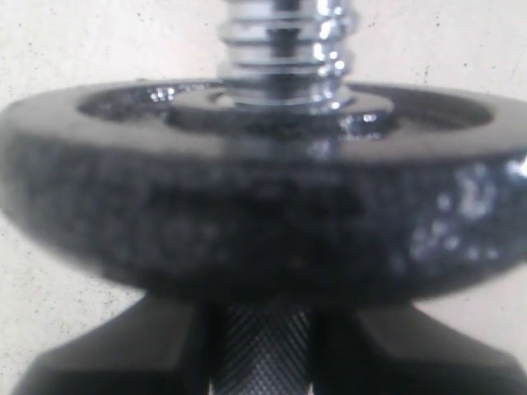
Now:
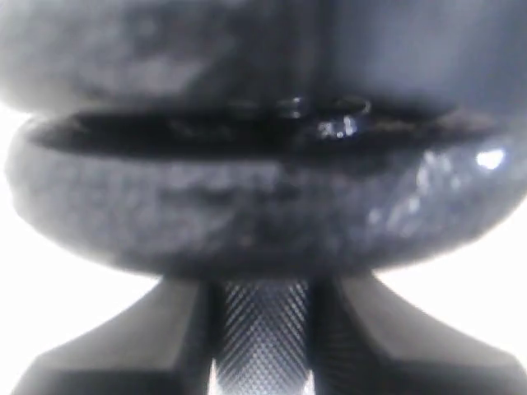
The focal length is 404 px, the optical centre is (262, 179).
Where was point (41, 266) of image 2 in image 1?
[17, 266]
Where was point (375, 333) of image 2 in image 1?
on the gripper
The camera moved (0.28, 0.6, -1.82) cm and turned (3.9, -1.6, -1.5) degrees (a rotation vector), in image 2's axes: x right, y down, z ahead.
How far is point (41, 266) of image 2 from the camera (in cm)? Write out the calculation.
In image 1: (17, 266)
Lens distortion: small
Corrected for the turn = (17, 266) rotated by (-3.9, 1.6, 1.5) degrees = (26, 287)
Parallax in y = 287 - 266 = 21 px
Pixels from centre = 287 - 179 = 108 px
Depth = (focal length * move down - pixels from centre * move ahead) / parallax = (404 * 0.6 - 108 * (-1.82)) / 21 = (242.4 - (-196.56)) / 21 = 438.96 / 21 = 20.9 cm
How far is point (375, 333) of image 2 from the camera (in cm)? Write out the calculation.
In image 1: it moves with the camera, so can't triangulate
Estimated depth ~ 6.7 cm
